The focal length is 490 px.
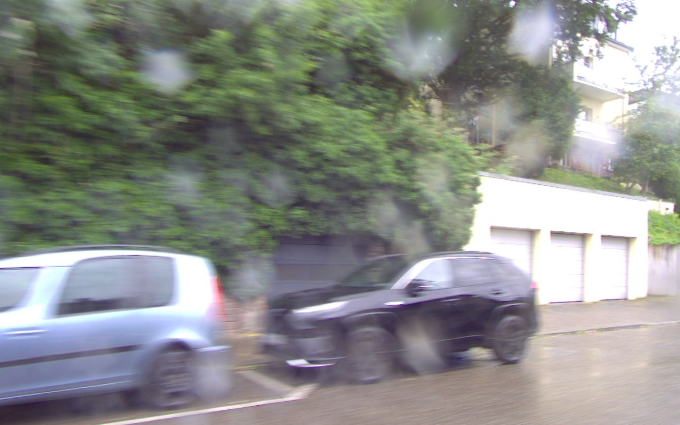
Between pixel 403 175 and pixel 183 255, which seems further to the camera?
pixel 403 175

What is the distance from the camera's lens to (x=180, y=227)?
9274mm

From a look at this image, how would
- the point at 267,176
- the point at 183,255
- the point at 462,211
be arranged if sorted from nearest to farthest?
the point at 183,255
the point at 267,176
the point at 462,211

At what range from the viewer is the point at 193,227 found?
9.45m

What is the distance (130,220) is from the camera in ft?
28.1

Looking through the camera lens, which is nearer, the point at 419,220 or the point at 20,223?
the point at 20,223

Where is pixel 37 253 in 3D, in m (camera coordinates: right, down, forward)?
(-4.99, 0.63, 7.75)

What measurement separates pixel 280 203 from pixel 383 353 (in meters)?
4.99

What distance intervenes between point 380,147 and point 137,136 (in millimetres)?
5274

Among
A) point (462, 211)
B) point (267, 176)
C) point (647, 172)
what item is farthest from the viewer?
point (647, 172)

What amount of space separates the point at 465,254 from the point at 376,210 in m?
3.82

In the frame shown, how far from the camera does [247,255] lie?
989cm

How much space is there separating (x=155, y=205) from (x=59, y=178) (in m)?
1.63

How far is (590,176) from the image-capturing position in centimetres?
3173

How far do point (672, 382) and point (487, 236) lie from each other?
8754 mm

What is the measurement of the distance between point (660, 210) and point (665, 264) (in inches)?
355

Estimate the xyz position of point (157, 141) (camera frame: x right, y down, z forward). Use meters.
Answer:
(-3.34, -1.24, 8.87)

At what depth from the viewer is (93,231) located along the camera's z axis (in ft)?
27.2

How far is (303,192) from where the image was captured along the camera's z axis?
10.3 m

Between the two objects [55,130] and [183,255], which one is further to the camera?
[183,255]

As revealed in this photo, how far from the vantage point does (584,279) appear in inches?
707

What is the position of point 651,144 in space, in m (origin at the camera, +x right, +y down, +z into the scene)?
(15.60, -3.23, 26.74)

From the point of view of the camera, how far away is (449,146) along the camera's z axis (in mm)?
12967
